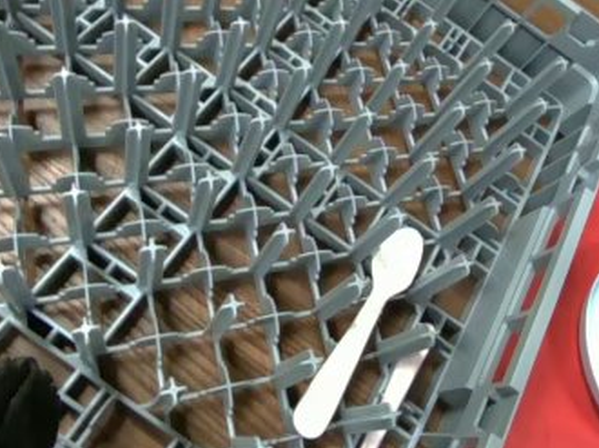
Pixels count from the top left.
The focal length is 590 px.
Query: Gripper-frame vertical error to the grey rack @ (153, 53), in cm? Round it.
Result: down: 4 centimetres
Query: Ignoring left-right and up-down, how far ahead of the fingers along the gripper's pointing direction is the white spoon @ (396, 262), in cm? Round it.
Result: 28 centimetres
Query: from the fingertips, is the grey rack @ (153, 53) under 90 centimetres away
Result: yes
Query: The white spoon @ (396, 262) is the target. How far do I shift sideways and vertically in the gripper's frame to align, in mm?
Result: right: 41 millimetres; down: 163 millimetres
